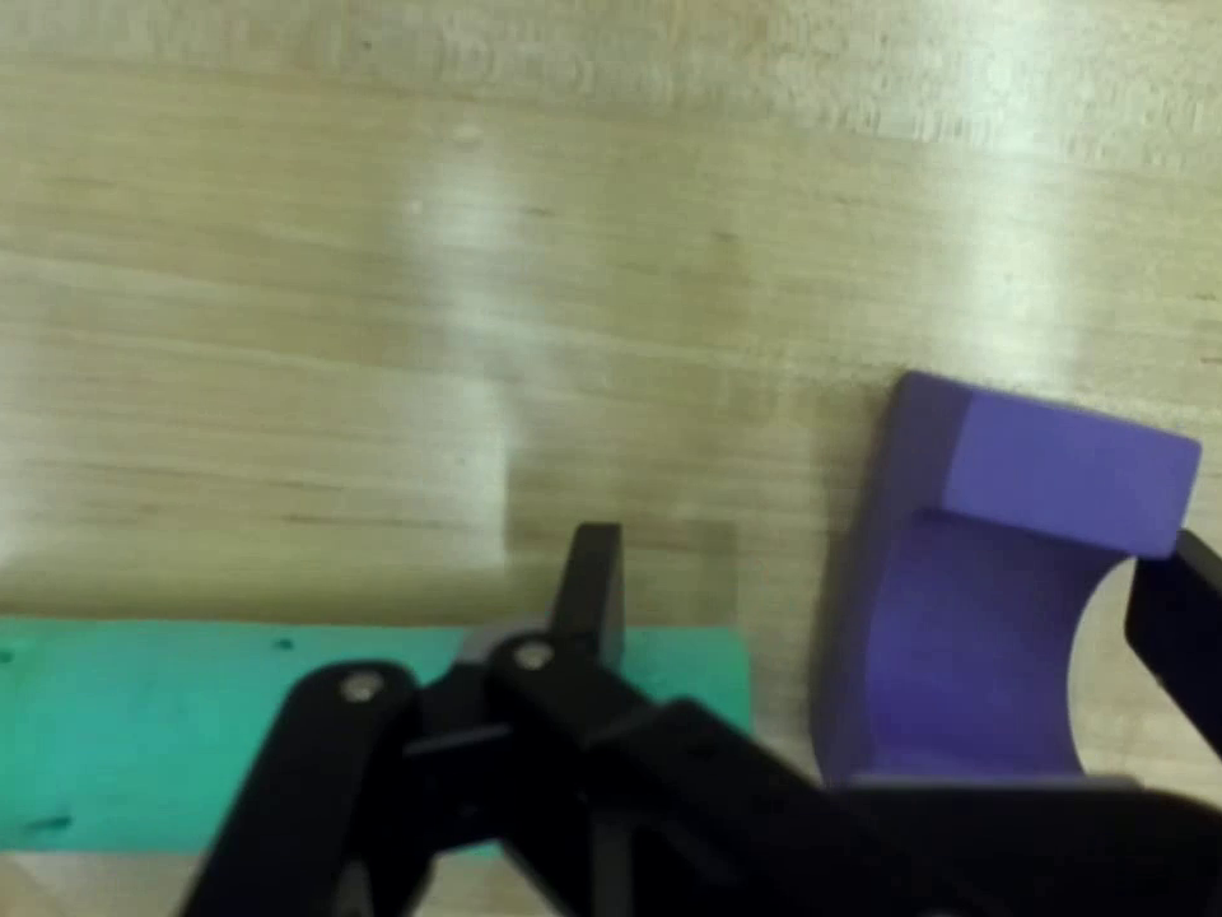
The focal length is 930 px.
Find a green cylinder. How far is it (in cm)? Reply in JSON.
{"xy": [213, 739], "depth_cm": 14.7}
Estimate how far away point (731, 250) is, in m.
0.171
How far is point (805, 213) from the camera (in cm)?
17.0
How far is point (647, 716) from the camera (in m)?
0.095
